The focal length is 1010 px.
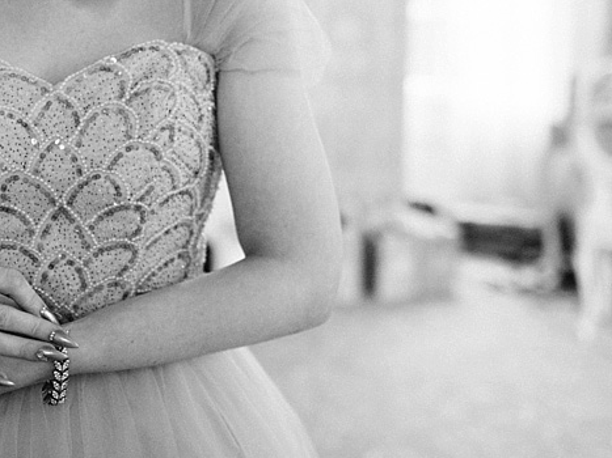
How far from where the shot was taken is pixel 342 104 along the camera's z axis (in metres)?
4.57

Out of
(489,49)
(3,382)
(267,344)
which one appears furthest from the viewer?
(489,49)

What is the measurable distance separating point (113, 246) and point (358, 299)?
353 cm

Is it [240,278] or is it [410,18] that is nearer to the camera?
[240,278]

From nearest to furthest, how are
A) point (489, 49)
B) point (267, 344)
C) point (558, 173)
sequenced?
point (267, 344), point (558, 173), point (489, 49)

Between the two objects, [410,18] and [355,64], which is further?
[410,18]

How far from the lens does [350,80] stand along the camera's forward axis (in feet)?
14.9

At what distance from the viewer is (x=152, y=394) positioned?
104 centimetres

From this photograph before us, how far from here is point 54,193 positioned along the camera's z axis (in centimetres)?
100

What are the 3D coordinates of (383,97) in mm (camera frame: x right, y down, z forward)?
(348, -593, 4534)

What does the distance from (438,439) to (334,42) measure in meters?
2.05

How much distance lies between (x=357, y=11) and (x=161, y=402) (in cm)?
364

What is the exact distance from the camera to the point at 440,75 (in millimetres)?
5730

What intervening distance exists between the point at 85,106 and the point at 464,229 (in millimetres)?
4801

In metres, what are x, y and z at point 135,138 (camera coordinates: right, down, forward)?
(-0.17, -0.09, 0.99)

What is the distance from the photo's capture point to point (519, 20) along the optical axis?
5.47m

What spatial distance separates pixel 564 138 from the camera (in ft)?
15.8

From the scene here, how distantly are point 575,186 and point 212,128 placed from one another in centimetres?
372

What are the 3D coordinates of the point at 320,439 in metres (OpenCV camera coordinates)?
(0.04, 0.63, 3.09)

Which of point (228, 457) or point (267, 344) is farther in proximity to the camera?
point (267, 344)

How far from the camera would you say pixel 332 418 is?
10.6 ft

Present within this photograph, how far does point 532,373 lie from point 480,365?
19 cm

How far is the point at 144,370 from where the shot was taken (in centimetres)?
106
